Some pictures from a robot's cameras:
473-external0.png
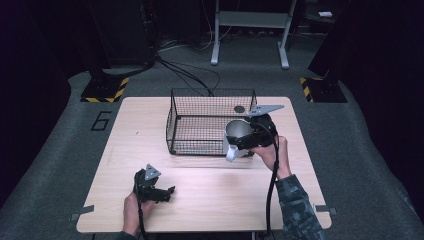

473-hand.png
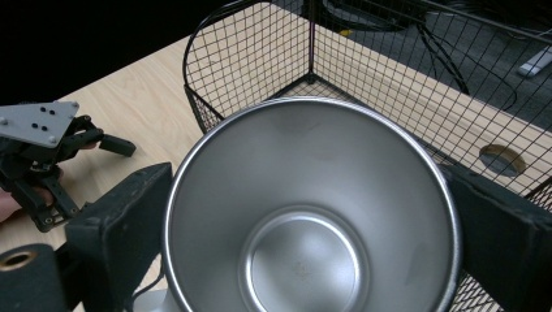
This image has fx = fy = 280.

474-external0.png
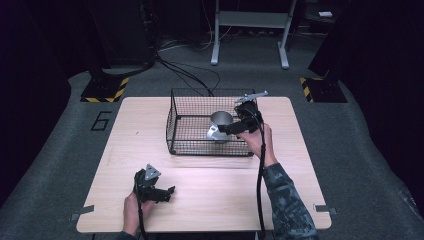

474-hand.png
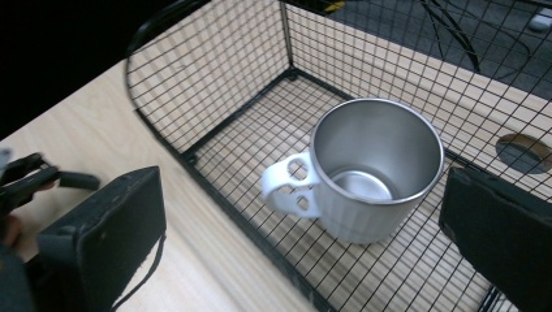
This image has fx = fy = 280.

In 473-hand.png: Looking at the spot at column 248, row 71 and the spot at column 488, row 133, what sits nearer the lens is the spot at column 488, row 133.
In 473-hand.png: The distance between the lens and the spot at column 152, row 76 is 489 millimeters.
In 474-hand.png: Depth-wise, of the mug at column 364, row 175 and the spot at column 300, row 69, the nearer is the mug at column 364, row 175.
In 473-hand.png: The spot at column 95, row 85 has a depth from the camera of 488 millimeters.
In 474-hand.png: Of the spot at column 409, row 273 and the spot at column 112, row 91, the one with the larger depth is the spot at column 112, row 91.
